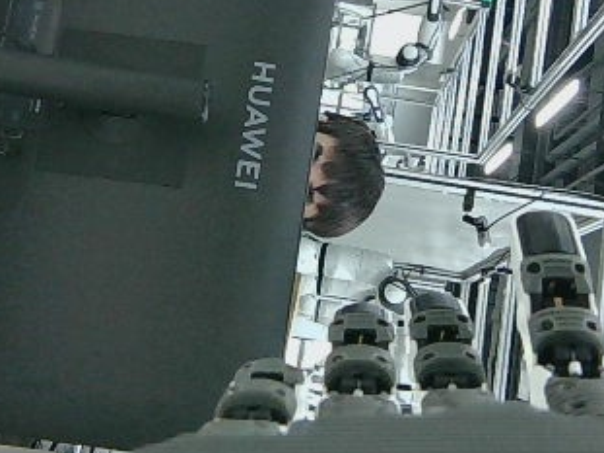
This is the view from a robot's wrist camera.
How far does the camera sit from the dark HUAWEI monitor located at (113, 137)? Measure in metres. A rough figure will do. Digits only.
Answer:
0.74
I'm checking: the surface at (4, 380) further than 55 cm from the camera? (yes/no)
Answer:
yes
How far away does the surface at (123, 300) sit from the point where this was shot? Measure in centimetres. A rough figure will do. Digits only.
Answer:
72
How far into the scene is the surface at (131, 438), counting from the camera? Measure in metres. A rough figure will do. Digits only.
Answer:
0.71
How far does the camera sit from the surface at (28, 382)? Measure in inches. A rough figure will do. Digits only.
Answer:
29
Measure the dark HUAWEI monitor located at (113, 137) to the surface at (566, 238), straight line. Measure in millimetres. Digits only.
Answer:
563
